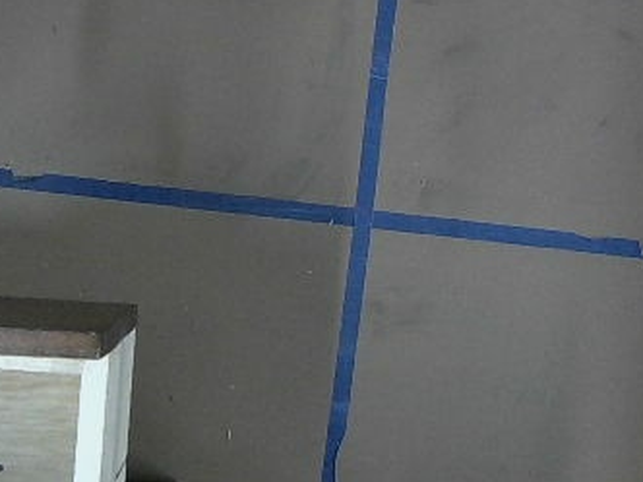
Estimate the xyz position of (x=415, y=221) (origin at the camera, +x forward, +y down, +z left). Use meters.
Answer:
(0.490, -0.011, -0.051)

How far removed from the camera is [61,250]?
1.577 feet

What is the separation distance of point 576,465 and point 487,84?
0.707 ft

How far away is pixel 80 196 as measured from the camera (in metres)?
0.478

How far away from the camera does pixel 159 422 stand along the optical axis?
0.493 metres

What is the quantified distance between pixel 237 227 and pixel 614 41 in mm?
228

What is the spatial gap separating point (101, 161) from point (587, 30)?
0.892 ft

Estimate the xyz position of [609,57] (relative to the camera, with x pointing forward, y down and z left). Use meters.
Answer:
(0.486, -0.100, -0.156)

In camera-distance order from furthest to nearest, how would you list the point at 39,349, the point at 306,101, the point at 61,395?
the point at 306,101 > the point at 61,395 > the point at 39,349

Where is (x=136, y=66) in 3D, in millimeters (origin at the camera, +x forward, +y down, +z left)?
(473, -93, 99)

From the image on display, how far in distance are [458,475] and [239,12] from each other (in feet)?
0.914

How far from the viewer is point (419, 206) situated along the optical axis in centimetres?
48.9

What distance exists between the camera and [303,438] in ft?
1.633

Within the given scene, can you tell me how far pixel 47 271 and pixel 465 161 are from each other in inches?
9.17

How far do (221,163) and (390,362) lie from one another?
5.59 inches

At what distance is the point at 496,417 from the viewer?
1.649 feet

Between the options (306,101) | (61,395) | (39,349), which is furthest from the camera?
(306,101)

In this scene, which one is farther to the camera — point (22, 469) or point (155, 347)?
point (155, 347)

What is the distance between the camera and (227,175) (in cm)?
48.1

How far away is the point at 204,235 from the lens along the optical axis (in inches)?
19.05

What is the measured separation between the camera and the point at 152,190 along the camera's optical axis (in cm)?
48.0

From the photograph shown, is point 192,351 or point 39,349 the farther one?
point 192,351
